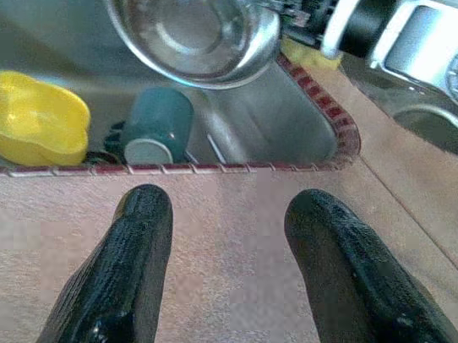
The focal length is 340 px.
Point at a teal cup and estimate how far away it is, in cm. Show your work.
Position in the image: (154, 128)
Endpoints: (123, 125), (191, 125)
Span in pixels = 191 - 123 = 68 px
True span ≈ 8.2 cm
Distance = focal length × true span / span in pixels = 340 × 8.2 / 68 = 41.0 cm
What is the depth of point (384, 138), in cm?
32.2
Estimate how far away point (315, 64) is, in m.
0.406
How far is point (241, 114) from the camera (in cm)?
47.1
